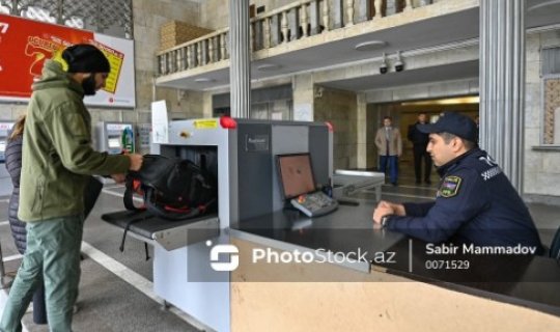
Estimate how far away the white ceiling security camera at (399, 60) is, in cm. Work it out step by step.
Edge pixels: (399, 51), (399, 72)
Actual size: about 34.7 cm
Size in the image = 72 - 51 = 21 px
Focal length: about 370 px
Distance = focal length * actual size / size in the image = 370 * 34.7 / 21 = 611.4 cm
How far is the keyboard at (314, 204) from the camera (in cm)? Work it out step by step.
Edge pixels: (290, 201), (338, 205)
Actual size: about 23.9 cm
Size in the image = sqrt((338 - 290)^2 + (205 - 201)^2) = 48 px
Distance = focal length * actual size / size in the image = 370 * 23.9 / 48 = 184.2 cm
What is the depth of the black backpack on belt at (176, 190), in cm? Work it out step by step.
Edge pixels: (124, 190), (217, 190)
Actual size: about 39.3 cm
Size in the image = 217 - 124 = 93 px
Distance = focal length * actual size / size in the image = 370 * 39.3 / 93 = 156.4 cm
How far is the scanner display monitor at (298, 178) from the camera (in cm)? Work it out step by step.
Edge pixels: (290, 153), (298, 196)
Actual size: about 22.5 cm
Size in the image = sqrt((298 - 290)^2 + (196 - 153)^2) = 44 px
Distance = focal length * actual size / size in the image = 370 * 22.5 / 44 = 189.2 cm
